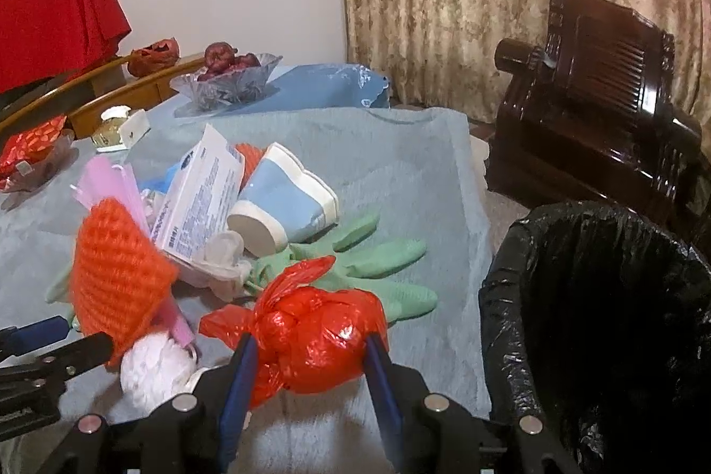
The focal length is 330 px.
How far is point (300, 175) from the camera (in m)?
0.263
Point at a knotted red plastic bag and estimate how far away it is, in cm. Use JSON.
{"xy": [314, 335], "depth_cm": 12.0}
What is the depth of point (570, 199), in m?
0.877
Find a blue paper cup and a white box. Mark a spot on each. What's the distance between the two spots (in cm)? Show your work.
Blue paper cup: pixel (284, 207), depth ≈ 24.1 cm
White box: pixel (198, 200), depth ≈ 23.4 cm
Difference in the image plane ≈ 6.6 cm
Depth difference = 24.1 − 23.4 = 0.7 cm
Distance = √(difference in the image plane² + depth difference²) = √(6.6² + 0.7²) = 6.6 cm
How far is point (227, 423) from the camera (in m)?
0.075
